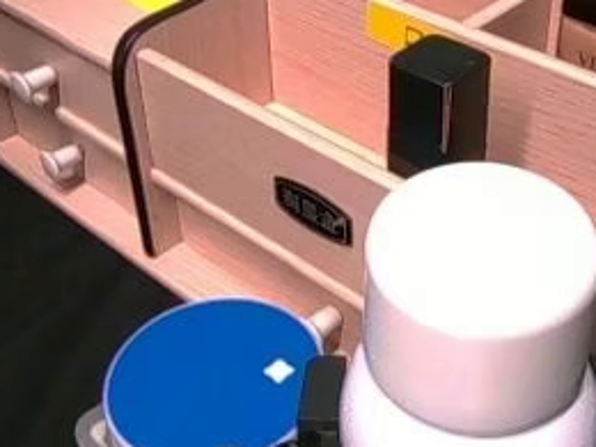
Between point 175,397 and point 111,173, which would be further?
point 111,173

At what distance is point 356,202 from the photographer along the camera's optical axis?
24.3 cm

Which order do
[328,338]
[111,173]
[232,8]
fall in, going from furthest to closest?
[111,173] → [232,8] → [328,338]

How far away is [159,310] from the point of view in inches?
12.91

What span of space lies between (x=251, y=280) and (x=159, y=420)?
0.09m

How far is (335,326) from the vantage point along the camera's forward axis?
0.940 ft

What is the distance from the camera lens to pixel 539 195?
5.13 inches

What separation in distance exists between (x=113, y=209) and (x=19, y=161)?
0.06 metres

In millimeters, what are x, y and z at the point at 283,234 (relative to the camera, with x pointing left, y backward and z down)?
(4, -278, 3)

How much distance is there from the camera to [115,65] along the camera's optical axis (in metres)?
0.29

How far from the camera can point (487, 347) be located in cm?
11.7

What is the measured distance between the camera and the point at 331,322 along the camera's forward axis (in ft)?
0.94

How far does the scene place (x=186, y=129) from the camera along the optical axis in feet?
0.95

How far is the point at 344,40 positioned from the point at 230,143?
58 millimetres

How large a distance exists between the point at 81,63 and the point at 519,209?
0.736 ft

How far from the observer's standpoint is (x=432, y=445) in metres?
0.13

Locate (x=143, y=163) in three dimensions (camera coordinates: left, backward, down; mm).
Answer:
(51, -314, -21)

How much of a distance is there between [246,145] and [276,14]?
73 mm

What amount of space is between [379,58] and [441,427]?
0.597 ft

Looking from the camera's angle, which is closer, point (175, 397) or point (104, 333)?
point (175, 397)

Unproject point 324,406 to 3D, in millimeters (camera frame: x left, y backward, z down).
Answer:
(-5, -153, 29)

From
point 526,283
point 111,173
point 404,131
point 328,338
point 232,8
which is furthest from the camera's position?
point 111,173
